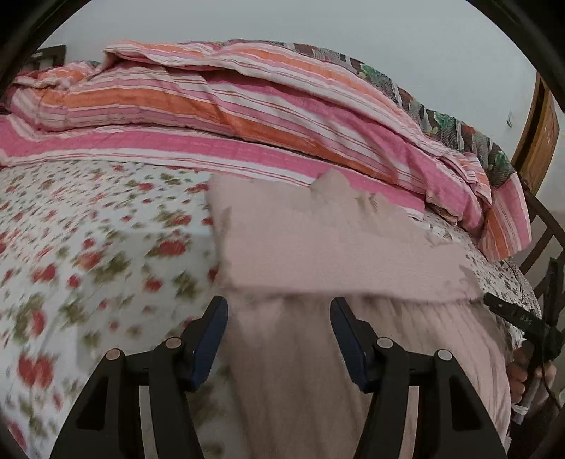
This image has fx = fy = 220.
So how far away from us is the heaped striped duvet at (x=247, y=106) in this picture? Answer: 29.3 centimetres.
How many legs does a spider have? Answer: Eight legs.
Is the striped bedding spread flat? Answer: No, it is heaped up.
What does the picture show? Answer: A pale pink garment lies over the edge of a bed with a floral sheet and heaped striped bedding, with black gripper fingers in front and a hand holding a black device at the right.
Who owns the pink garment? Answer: Can't tell from the photo.
